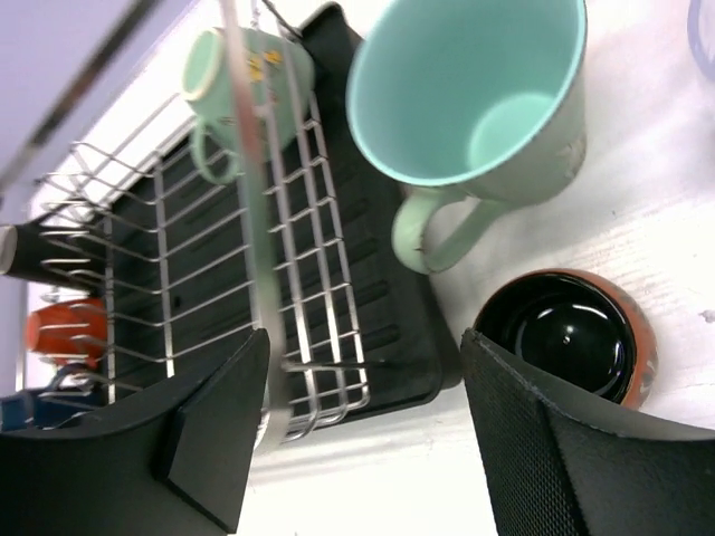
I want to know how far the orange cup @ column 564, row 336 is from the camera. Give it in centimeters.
23.4 cm
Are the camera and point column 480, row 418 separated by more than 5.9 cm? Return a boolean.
true
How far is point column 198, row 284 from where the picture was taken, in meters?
0.397 m
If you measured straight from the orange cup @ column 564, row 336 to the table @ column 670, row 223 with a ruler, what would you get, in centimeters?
7.7 cm
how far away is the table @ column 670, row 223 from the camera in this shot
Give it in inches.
8.7 in
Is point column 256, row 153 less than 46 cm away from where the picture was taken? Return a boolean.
true
